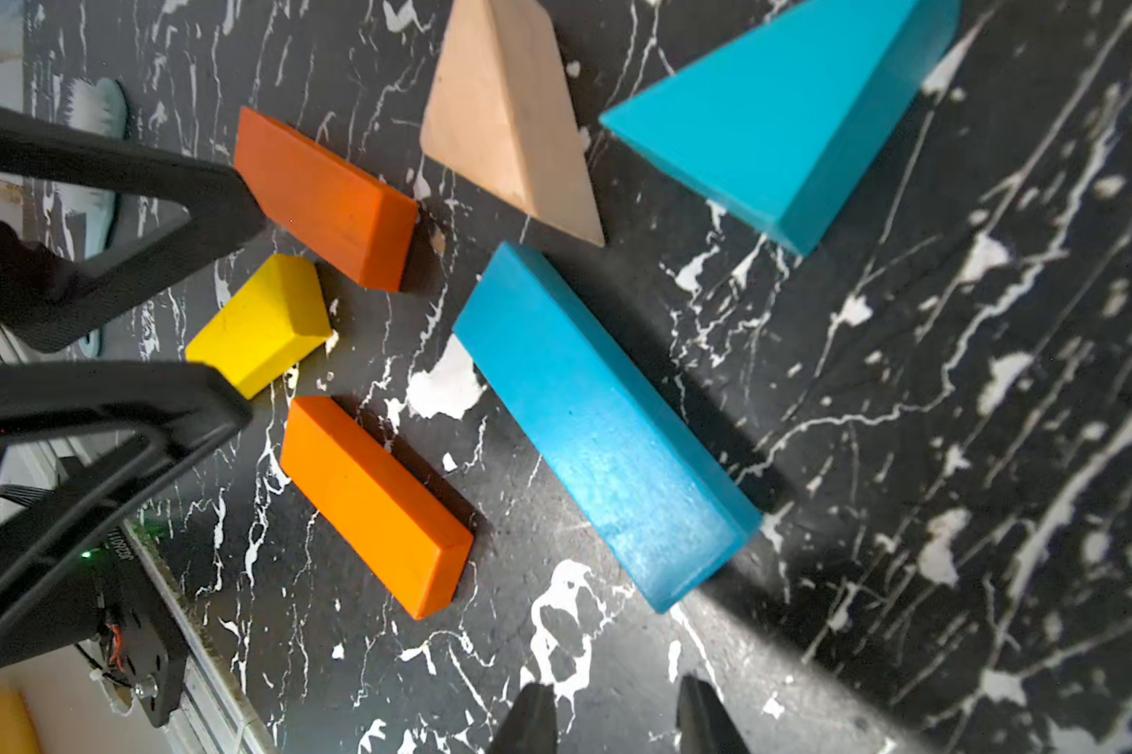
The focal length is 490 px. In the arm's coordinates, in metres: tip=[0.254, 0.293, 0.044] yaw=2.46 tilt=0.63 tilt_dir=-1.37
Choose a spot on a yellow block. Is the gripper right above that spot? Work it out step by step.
Yellow block: at (267, 328)
Going straight down, the gripper lands at: (686, 632)
Offset right in the picture ≈ -0.163 m
Offset up in the picture ≈ 0.077 m
Picture right, in the arm's axes = (cos(yaw), sin(yaw)) = (cos(2.46), sin(2.46)) = (-0.777, 0.630)
Picture up, in the arm's axes = (-sin(yaw), cos(yaw)) = (-0.630, -0.777)
Move = offset right × picture right + offset up × picture up = -0.163 × (-0.777, 0.630) + 0.077 × (-0.630, -0.777) = (0.078, -0.163) m
Goal = tip + move = (0.254, 0.293) + (0.078, -0.163) = (0.332, 0.130) m
Distance to move = √(0.078² + (-0.163)²) = 0.181 m
Lined up (within 0.02 m)? 0.181 ≥ 0.02, so no
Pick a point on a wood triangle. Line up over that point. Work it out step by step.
Wood triangle: at (500, 131)
Going straight down, the gripper lands at: (686, 632)
Offset right in the picture ≈ -0.029 m
Offset up in the picture ≈ 0.106 m
Picture right, in the arm's axes = (cos(yaw), sin(yaw)) = (cos(2.46), sin(2.46)) = (-0.777, 0.630)
Picture up, in the arm's axes = (-sin(yaw), cos(yaw)) = (-0.630, -0.777)
Move = offset right × picture right + offset up × picture up = -0.029 × (-0.777, 0.630) + 0.106 × (-0.630, -0.777) = (-0.044, -0.101) m
Goal = tip + move = (0.254, 0.293) + (-0.044, -0.101) = (0.210, 0.192) m
Distance to move = √((-0.044)² + (-0.101)²) = 0.110 m
Lined up before moving (within 0.02 m)? 0.110 ≥ 0.02, so no
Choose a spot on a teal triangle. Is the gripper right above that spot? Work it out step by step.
Teal triangle: at (772, 122)
Going straight down, the gripper lands at: (686, 632)
Offset right in the picture ≈ 0.026 m
Offset up in the picture ≈ 0.095 m
Picture right, in the arm's axes = (cos(yaw), sin(yaw)) = (cos(2.46), sin(2.46)) = (-0.777, 0.630)
Picture up, in the arm's axes = (-sin(yaw), cos(yaw)) = (-0.630, -0.777)
Move = offset right × picture right + offset up × picture up = 0.026 × (-0.777, 0.630) + 0.095 × (-0.630, -0.777) = (-0.080, -0.057) m
Goal = tip + move = (0.254, 0.293) + (-0.080, -0.057) = (0.174, 0.236) m
Distance to move = √((-0.080)² + (-0.057)²) = 0.098 m
Lined up (within 0.02 m)? 0.098 ≥ 0.02, so no
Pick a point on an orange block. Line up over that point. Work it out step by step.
Orange block: at (398, 526)
Going straight down, the gripper lands at: (686, 632)
Offset right in the picture ≈ -0.091 m
Offset up in the picture ≈ 0.016 m
Picture right, in the arm's axes = (cos(yaw), sin(yaw)) = (cos(2.46), sin(2.46)) = (-0.777, 0.630)
Picture up, in the arm's axes = (-sin(yaw), cos(yaw)) = (-0.630, -0.777)
Move = offset right × picture right + offset up × picture up = -0.091 × (-0.777, 0.630) + 0.016 × (-0.630, -0.777) = (0.061, -0.070) m
Goal = tip + move = (0.254, 0.293) + (0.061, -0.070) = (0.315, 0.223) m
Distance to move = √(0.061² + (-0.070)²) = 0.093 m
Lined up before moving (within 0.02 m)? 0.093 ≥ 0.02, so no
